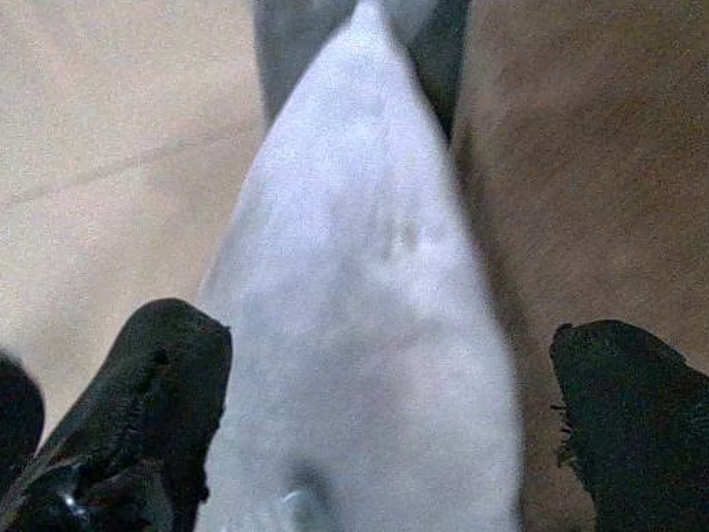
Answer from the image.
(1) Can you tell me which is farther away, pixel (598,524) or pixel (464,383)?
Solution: pixel (464,383)
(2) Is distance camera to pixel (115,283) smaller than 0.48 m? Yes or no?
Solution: no
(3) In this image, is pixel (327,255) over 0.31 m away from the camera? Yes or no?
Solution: no
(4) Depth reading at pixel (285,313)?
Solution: 0.182 m
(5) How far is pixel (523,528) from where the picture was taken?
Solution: 0.150 m
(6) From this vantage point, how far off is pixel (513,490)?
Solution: 0.145 m
